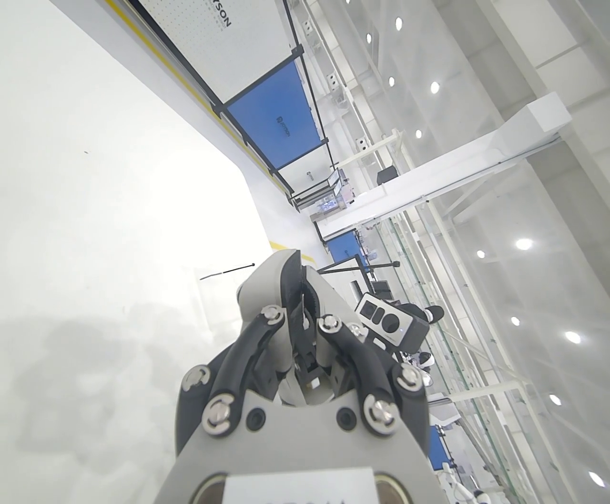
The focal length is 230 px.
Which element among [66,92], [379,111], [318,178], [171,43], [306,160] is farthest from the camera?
[379,111]

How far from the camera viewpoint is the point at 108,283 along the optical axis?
206 mm

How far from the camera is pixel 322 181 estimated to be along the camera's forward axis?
11.471 feet

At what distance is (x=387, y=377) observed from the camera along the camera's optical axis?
0.073 meters

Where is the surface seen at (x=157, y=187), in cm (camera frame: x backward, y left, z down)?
(-31.2, 20.4, -11.3)

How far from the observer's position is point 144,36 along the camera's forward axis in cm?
148.4

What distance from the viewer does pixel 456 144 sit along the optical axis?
9.716ft

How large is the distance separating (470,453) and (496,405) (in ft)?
3.082

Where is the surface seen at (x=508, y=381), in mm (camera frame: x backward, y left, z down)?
(-3448, -3423, 1883)

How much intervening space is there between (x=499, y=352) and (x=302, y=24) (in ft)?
21.991

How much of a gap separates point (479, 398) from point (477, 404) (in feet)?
0.440

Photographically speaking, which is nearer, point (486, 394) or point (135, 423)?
point (135, 423)

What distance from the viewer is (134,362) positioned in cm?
20.0

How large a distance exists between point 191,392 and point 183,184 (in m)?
0.386

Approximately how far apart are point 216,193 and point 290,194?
11.197 ft

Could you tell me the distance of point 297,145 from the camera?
9.167ft

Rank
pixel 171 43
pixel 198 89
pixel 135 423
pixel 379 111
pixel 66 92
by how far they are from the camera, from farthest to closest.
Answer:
pixel 379 111 → pixel 198 89 → pixel 171 43 → pixel 66 92 → pixel 135 423

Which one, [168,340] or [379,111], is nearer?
[168,340]

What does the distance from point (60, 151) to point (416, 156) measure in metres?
4.635

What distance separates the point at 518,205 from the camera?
2549mm

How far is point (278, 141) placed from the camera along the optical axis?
8.651ft

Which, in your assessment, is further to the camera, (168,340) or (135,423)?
(168,340)

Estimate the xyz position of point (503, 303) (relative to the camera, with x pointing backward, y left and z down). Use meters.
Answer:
(-3.352, -3.181, 0.588)
